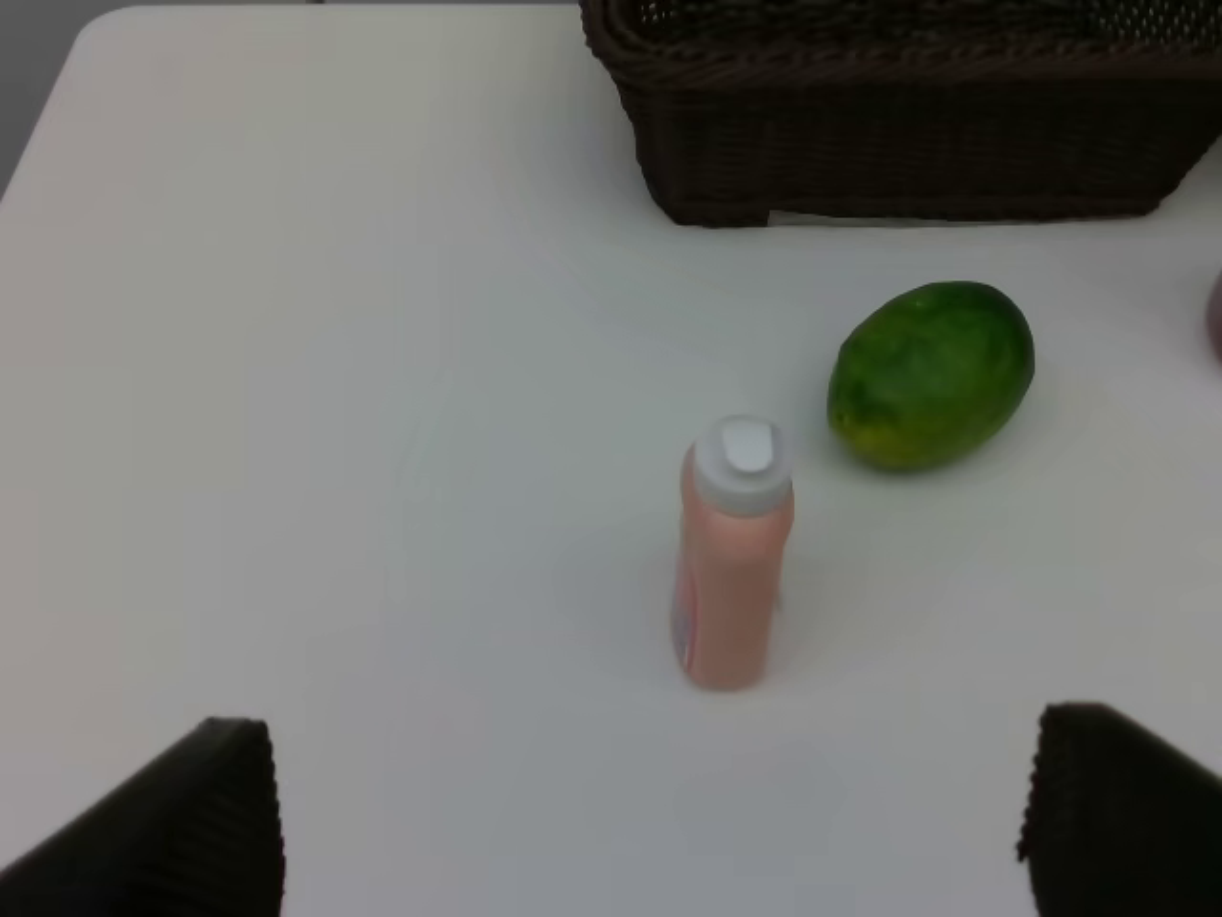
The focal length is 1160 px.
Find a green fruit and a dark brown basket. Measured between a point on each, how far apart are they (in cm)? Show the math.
Green fruit: at (930, 377), depth ~ 40.9 cm
Dark brown basket: at (930, 109), depth ~ 47.4 cm
Offset across the image ~ 11.4 cm
Depth offset = 47.4 - 40.9 = 6.5 cm
Straight-line distance = sqrt(offset across the image**2 + depth offset**2) = sqrt(11.4**2 + 6.5**2) = 13.1 cm
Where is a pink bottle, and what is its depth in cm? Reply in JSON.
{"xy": [739, 467], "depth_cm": 31.5}
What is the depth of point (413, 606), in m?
0.418
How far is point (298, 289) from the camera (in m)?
0.519
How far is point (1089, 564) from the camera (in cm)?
43.0
